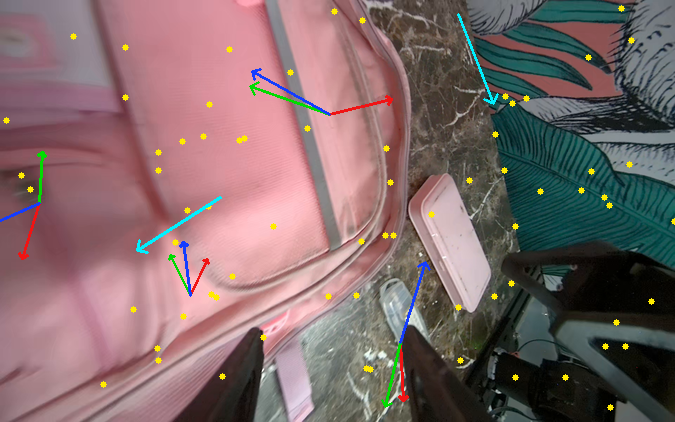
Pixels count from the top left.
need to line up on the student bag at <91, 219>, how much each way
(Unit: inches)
4.7 inches left and 1.1 inches up

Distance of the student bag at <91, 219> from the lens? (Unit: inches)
about 4.7 inches

